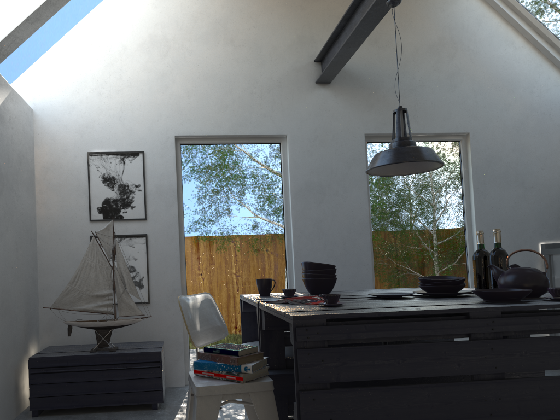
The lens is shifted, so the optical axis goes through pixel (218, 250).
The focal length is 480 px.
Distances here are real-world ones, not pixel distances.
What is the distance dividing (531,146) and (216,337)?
3466mm

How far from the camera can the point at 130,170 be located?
13.3ft

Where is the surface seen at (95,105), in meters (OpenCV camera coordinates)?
(-1.05, -1.23, 4.04)

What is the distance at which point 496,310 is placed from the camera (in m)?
1.84

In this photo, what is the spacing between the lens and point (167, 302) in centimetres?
403

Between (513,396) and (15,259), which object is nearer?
(513,396)

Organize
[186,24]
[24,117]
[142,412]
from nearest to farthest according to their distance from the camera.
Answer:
[142,412] < [24,117] < [186,24]

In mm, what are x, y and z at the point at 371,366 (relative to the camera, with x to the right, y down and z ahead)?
(554, 429, 1780)

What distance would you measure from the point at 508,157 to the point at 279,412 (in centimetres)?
341

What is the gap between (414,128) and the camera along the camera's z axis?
428cm

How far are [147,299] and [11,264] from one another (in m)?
1.13

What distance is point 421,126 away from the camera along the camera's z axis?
4288 mm

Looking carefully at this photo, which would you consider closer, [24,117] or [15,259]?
[15,259]

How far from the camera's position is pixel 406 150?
2.63 meters

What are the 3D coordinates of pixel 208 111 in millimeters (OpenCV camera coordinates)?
(-98, -1204, 4128)

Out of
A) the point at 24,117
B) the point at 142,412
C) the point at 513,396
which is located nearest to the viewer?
the point at 513,396

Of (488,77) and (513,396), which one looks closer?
(513,396)

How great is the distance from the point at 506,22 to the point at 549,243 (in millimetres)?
2062

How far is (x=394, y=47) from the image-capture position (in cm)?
429

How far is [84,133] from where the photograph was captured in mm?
4028

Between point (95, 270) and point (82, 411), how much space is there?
101 cm

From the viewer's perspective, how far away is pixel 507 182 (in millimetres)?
4337

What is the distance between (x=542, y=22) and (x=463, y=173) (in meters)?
1.50
